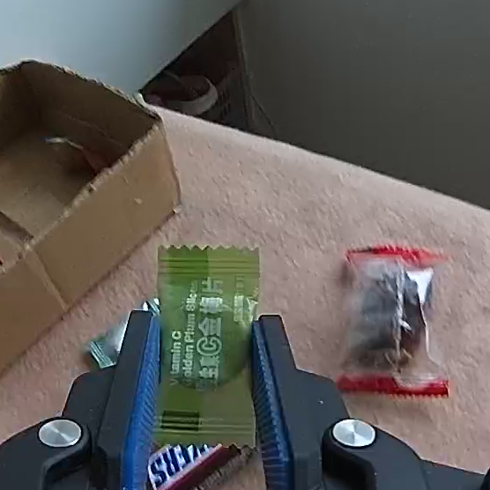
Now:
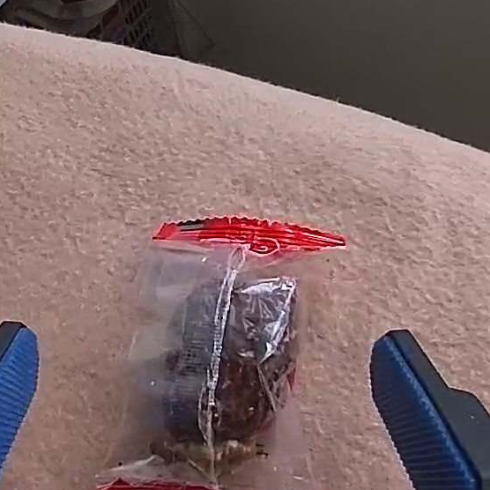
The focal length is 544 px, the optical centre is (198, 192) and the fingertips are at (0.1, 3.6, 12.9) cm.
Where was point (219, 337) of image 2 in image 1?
[400, 293]
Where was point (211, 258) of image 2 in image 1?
[384, 263]
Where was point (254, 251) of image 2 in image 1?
[405, 261]
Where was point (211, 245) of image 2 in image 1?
[382, 257]
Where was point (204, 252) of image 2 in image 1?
[380, 260]
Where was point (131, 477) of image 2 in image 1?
[350, 374]
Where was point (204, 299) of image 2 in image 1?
[383, 281]
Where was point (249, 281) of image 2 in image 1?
[408, 272]
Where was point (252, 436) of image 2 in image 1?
[414, 348]
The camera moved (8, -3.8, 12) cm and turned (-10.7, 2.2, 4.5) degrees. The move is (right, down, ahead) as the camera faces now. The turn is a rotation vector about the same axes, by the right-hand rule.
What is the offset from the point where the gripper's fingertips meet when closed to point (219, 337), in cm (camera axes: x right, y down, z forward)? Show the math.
Match in image 1: (400, 293)
Lens distortion: significant, but it mostly cancels in the depth
Without the rotation = (400, 293) rotated by (10.7, -2.2, -4.5) degrees = (377, 175)
Disparity in y = 175 − 337 = -162 px
Pixels from centre = 175 − 192 = -17 px
Depth = (focal length × move down − pixels from centre × move ahead) / disparity = (544 × (-3.8) − (-17) × 12) / (-162) = (-2067.2 − (-204)) / (-162) = -1863.2 / (-162) = 11.5 cm
Right of the camera = (x − centre x) × depth / focal length = (219 − 198) × 11.5 / 544 = 0.4 cm
Down from the camera = (y − centre y) × depth / focal length = (337 − 192) × 11.5 / 544 = 3.1 cm
Offset = (right, down, depth) − fingertips = (0.4, 3.1, 11.5) − (0.1, 3.6, 12.9) = (0.3, -0.5, -1.4) cm
Is that point where the fingertips would close? yes
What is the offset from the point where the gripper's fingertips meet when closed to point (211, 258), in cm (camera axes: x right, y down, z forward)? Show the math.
Match in image 1: (384, 263)
Lens distortion: too large to triangulate
Estimated depth ≈ 13.9 cm
Right of the camera = (x − centre x) × depth / focal length = (211 − 198) × 13.9 / 544 = 0.3 cm
Down from the camera = (y − centre y) × depth / focal length = (258 − 192) × 13.9 / 544 = 1.7 cm
Offset = (right, down, depth) − fingertips = (0.3, 1.7, 13.9) − (0.1, 3.6, 12.9) = (0.2, -1.9, 1.0) cm
Is that point where the fingertips would close? maybe
